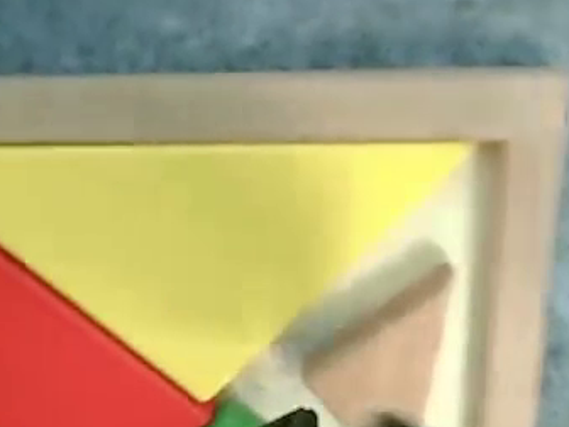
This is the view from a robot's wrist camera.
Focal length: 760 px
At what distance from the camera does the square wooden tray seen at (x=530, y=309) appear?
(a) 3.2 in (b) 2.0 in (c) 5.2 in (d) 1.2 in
(c)
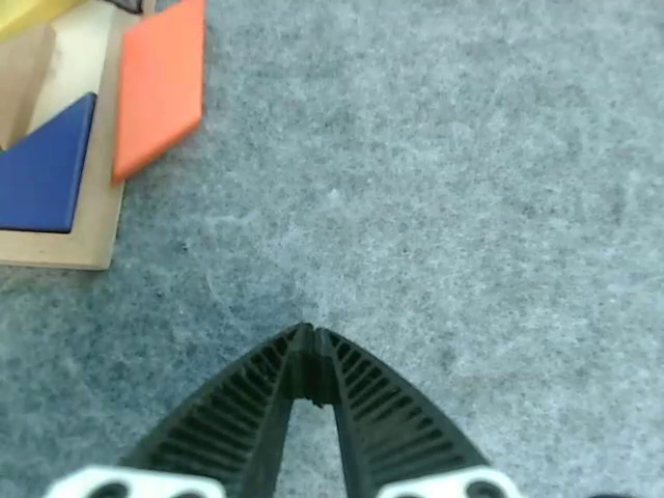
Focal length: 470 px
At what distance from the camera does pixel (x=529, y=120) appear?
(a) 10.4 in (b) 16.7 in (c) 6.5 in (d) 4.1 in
(c)
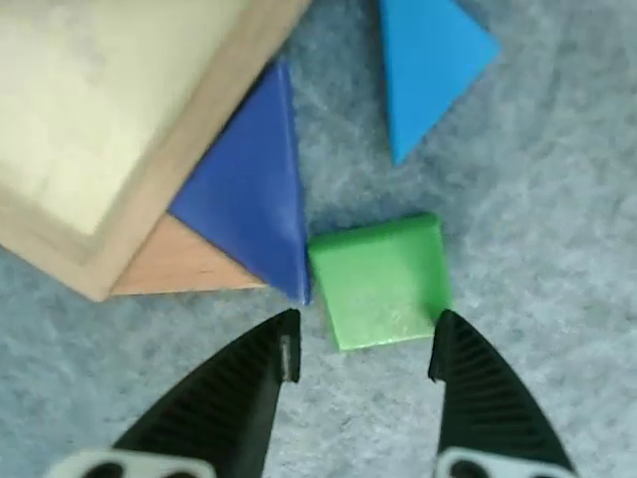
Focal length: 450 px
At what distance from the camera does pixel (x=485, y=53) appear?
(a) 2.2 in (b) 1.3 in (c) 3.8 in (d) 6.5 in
(c)
